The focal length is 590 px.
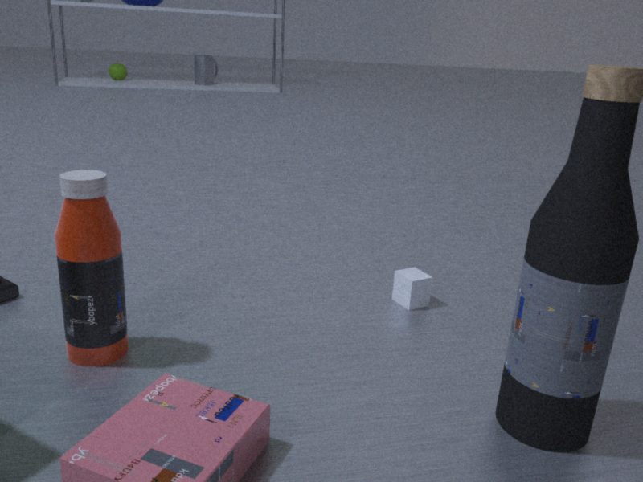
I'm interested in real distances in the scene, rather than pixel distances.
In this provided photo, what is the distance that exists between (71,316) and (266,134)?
101.8 cm

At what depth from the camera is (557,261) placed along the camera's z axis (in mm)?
334

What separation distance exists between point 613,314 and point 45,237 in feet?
1.94

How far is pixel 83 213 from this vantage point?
0.40 metres

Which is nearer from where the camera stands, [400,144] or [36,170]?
[36,170]

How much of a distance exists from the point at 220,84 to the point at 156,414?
2133 mm

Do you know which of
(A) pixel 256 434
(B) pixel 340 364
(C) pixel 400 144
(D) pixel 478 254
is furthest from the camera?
(C) pixel 400 144

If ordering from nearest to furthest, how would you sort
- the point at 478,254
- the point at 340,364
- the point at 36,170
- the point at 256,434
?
the point at 256,434, the point at 340,364, the point at 478,254, the point at 36,170

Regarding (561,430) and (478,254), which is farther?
(478,254)

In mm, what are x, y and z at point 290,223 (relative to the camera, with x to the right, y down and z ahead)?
(-40, -23, 769)

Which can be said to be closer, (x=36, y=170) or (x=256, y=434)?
(x=256, y=434)

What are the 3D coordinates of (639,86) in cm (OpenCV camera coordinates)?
(16.7, -8.1, 30.9)

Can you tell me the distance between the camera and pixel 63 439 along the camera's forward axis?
0.36 meters

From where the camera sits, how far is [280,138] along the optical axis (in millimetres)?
1349

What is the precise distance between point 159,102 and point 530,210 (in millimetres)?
1297

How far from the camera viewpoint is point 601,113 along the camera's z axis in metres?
0.32

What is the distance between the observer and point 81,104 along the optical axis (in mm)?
1697

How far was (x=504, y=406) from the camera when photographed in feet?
1.26

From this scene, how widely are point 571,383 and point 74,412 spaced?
31.1 centimetres

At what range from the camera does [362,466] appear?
34.7cm

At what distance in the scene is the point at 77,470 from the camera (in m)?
0.30

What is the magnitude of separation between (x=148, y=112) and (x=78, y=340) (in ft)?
4.29

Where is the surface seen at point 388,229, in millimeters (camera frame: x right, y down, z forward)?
(88, -15, 769)
